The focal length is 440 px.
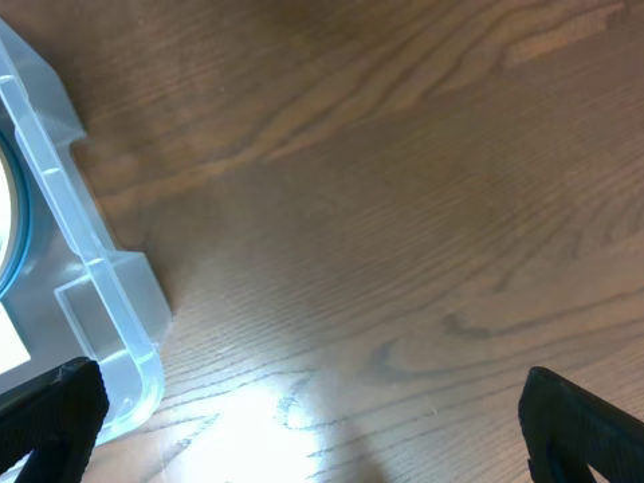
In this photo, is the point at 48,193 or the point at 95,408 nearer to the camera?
the point at 95,408

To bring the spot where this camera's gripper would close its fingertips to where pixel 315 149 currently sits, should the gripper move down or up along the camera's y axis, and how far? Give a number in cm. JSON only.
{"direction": "up", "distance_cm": 11.0}

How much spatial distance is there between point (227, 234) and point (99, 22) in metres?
0.194

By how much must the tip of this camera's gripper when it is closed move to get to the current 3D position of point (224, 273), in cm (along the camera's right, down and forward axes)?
(-7.6, -0.9, 26.0)

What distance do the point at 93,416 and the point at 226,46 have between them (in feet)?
1.053

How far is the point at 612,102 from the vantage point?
1.258 feet

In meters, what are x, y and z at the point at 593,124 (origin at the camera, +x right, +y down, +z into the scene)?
(0.235, -0.102, 0.382)

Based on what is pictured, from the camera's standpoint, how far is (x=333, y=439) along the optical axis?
14.67 inches

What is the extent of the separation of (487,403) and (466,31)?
0.319 metres

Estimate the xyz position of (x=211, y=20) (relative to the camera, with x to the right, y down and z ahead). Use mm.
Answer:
(-89, -176, 342)

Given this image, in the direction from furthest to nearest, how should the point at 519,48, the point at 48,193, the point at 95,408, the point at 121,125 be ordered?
the point at 519,48
the point at 121,125
the point at 48,193
the point at 95,408

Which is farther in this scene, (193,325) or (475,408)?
(475,408)

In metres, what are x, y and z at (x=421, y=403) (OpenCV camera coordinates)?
(0.086, 0.140, 0.379)

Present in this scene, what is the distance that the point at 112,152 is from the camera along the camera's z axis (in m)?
0.340

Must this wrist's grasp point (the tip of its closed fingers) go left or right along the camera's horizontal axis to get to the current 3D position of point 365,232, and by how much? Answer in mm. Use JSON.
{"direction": "right", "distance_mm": 40}

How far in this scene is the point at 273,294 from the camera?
1.180ft

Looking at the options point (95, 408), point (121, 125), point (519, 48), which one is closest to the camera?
point (95, 408)

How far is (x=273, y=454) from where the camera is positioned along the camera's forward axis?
0.368 m

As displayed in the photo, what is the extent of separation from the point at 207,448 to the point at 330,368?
0.405ft

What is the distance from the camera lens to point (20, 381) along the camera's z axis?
33.4 cm

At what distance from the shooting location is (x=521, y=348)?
1.267ft

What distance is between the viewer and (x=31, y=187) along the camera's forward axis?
1.021ft

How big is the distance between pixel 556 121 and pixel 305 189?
0.224m

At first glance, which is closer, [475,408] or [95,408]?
[95,408]

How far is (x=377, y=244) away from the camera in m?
0.367

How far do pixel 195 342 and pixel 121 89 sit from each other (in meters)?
0.212

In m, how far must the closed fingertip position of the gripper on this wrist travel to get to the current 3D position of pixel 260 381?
0.285
